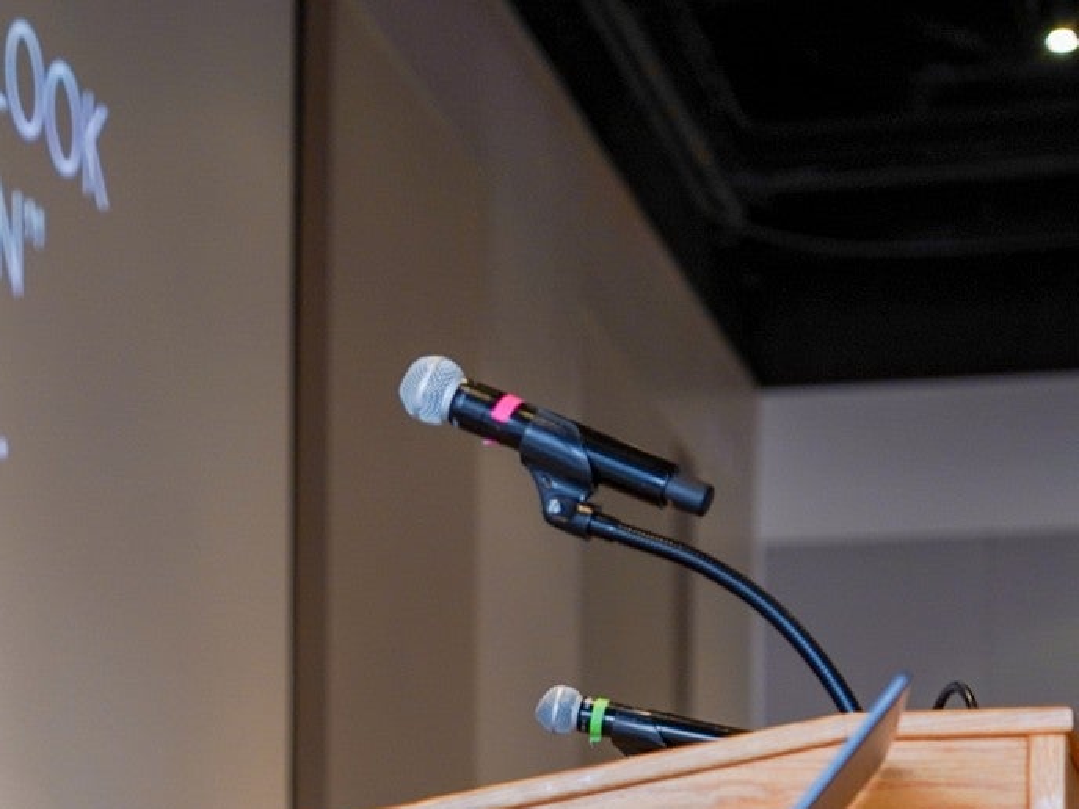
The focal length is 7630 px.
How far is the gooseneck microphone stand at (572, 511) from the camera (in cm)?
573.4
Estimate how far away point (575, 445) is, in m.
5.729
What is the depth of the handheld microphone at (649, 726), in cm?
583.7
